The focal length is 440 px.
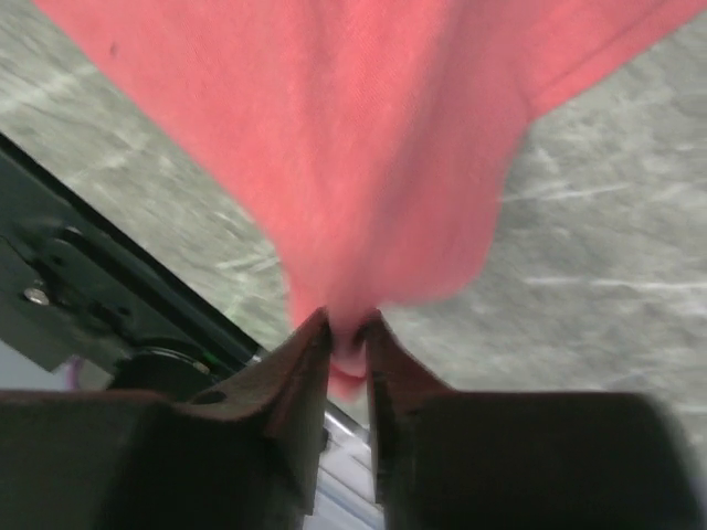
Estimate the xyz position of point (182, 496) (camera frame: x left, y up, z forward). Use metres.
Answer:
(0.016, -0.021, 0.039)

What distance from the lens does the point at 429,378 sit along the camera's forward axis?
0.09m

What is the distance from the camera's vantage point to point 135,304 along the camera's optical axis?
0.759 feet

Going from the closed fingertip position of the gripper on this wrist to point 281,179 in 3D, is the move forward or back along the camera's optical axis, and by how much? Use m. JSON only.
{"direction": "forward", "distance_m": 0.031}

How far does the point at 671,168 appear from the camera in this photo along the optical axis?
0.547 feet

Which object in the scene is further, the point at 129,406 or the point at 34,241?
the point at 34,241

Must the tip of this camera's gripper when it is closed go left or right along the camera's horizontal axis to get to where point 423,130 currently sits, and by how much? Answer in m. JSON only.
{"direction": "right", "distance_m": 0.027}

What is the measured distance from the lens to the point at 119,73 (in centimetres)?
16.9

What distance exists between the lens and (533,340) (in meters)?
0.22

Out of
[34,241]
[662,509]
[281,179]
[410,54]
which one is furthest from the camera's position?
[34,241]

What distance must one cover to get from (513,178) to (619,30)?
60mm

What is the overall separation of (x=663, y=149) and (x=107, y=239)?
25.0cm

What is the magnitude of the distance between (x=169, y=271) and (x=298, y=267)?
0.246 feet

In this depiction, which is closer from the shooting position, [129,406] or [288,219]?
[129,406]

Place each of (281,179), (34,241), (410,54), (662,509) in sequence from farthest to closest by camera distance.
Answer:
(34,241) > (281,179) > (410,54) > (662,509)

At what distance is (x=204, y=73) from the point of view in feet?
0.53

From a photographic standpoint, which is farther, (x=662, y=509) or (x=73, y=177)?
(x=73, y=177)

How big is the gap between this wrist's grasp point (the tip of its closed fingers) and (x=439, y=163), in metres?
0.07

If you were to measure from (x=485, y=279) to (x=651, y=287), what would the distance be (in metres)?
0.07

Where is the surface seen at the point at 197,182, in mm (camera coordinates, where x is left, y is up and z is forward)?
(74, 36, 194)

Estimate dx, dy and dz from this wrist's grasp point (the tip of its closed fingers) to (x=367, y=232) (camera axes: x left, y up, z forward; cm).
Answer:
(-0.7, 3.1, 2.5)

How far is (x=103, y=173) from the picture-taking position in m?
0.20

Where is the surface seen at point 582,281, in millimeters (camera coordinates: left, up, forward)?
(-102, -8, 199)

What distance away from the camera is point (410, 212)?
6.91 inches

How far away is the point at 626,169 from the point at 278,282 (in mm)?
162

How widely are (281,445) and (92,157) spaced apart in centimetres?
18.6

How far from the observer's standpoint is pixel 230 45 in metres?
0.16
